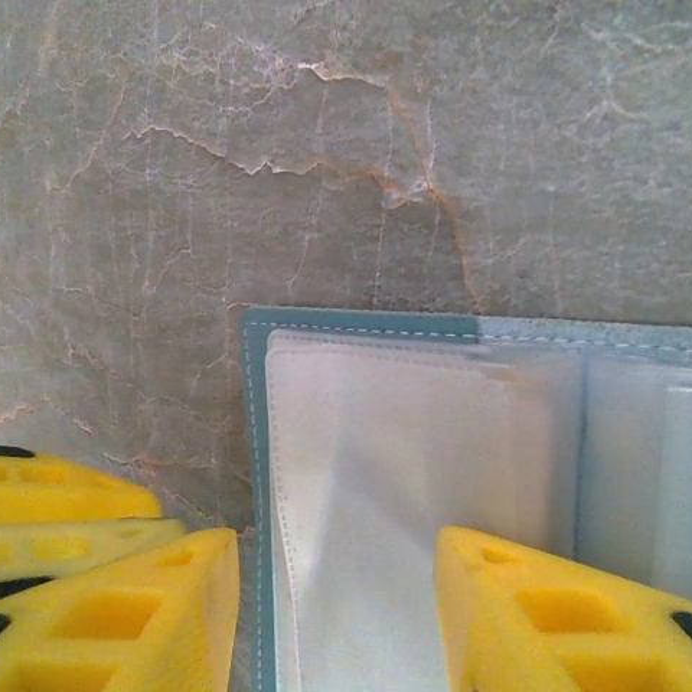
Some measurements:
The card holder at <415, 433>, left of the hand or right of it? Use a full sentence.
To bring the tool in line with the card holder at <415, 433>, nudge it right.
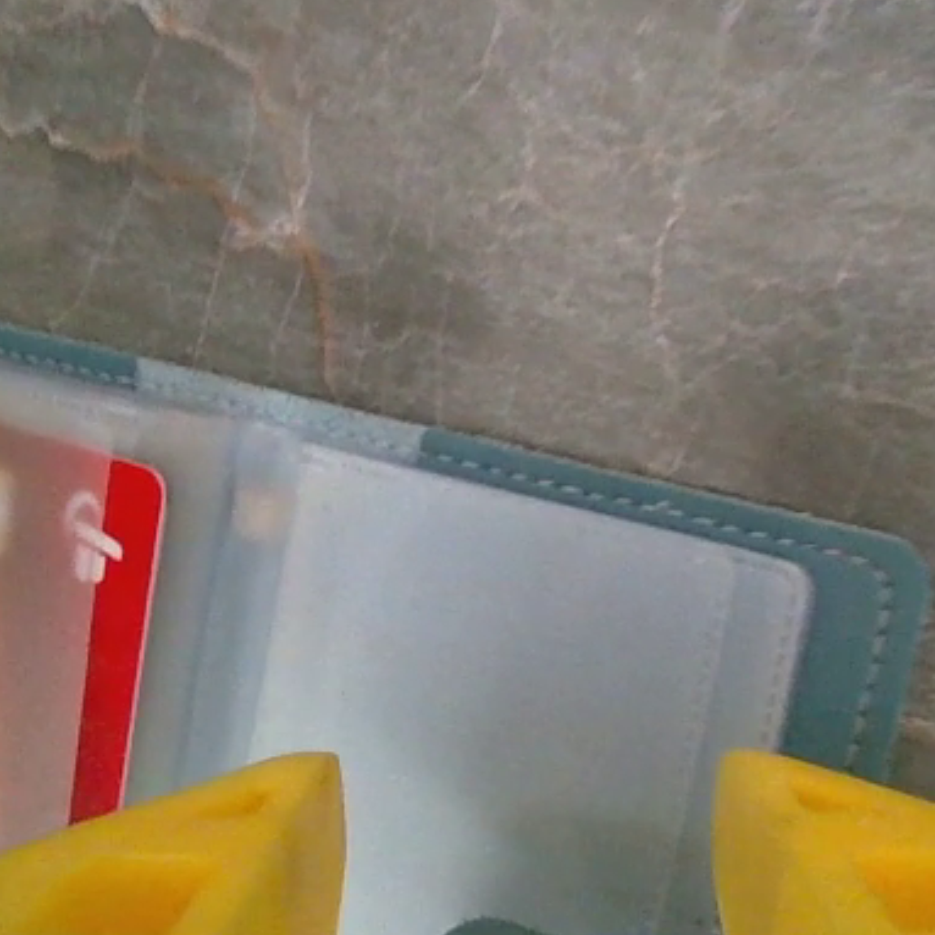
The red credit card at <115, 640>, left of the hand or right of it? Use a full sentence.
To bring the tool in line with the red credit card at <115, 640>, nudge it left.
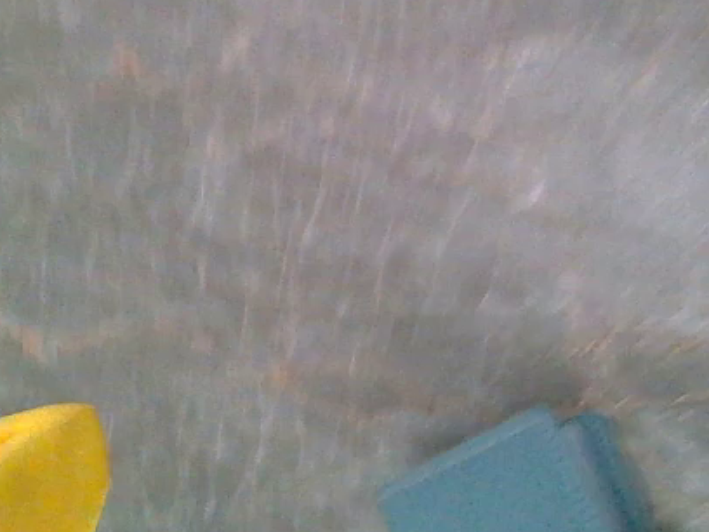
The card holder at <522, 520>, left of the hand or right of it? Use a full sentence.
To bring the tool in line with the card holder at <522, 520>, nudge it right.
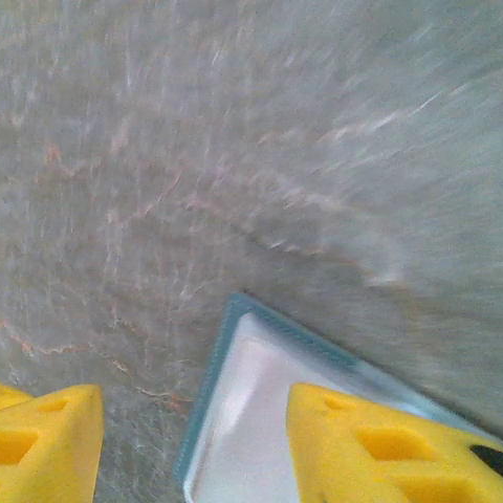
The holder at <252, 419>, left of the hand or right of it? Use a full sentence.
To bring the tool in line with the holder at <252, 419>, nudge it right.
